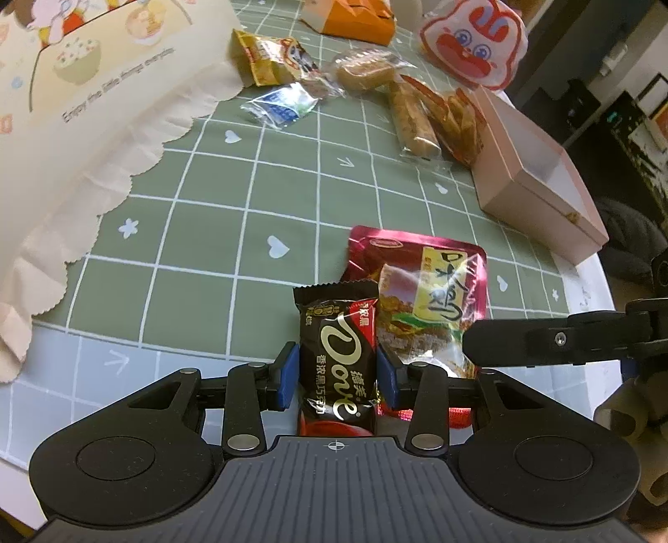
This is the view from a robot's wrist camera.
[request] Estimate how far from the lens the spot at pixel (263, 16) is. Answer in a sentence.
[reply] It's roughly 39 centimetres from the lens.
[request] Estimate how far from the lens the spot at pixel (437, 198) is. Answer in a sentence.
[reply] It's roughly 28 centimetres from the lens.
[request] Estimate how far from the lens the spot at pixel (362, 198) is. Answer in a sentence.
[reply] It's roughly 24 centimetres from the lens.
